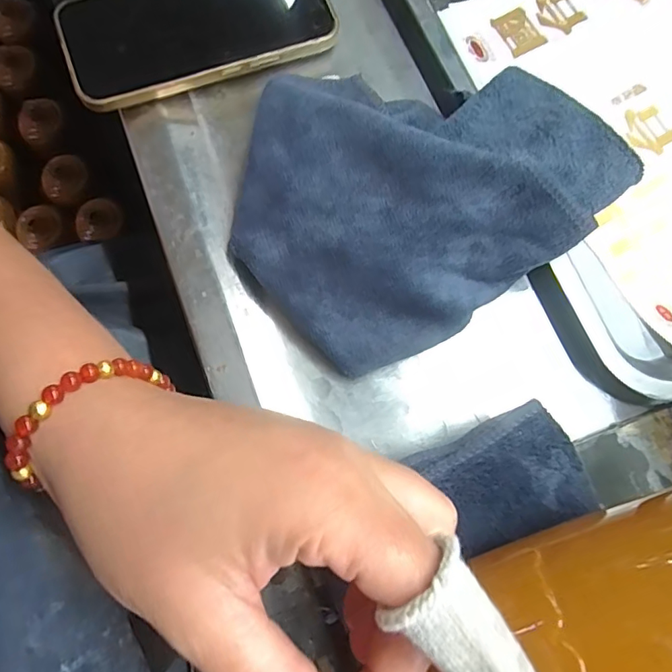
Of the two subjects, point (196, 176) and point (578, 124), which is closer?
point (578, 124)

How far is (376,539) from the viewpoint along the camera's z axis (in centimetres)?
12.4

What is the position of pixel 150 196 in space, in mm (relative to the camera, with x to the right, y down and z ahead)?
(-108, -81, 297)

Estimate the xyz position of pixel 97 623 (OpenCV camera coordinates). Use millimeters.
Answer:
(-84, 101, 178)

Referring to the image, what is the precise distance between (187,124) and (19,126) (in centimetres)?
67.0

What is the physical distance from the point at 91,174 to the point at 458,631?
2.707 feet

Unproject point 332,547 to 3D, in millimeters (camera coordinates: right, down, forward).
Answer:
(-1, 51, 123)

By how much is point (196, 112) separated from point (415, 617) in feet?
0.976

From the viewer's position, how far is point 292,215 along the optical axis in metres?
0.264

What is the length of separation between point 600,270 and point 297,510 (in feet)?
0.813

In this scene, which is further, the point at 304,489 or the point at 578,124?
the point at 578,124

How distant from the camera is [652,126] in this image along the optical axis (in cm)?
31.8

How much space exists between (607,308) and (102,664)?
11.48 inches

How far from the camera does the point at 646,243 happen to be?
302mm

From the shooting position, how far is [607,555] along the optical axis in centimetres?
17.2

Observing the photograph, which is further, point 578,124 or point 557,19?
point 557,19

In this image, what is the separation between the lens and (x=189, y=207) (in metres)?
0.294

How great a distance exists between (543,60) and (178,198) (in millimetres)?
244

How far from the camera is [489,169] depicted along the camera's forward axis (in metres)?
0.234

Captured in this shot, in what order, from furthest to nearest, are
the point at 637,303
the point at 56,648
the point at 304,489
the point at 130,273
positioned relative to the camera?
1. the point at 130,273
2. the point at 637,303
3. the point at 56,648
4. the point at 304,489

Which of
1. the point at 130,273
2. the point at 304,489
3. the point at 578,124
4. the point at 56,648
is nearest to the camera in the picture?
the point at 304,489

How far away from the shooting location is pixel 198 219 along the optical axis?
11.47 inches

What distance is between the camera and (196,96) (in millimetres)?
309
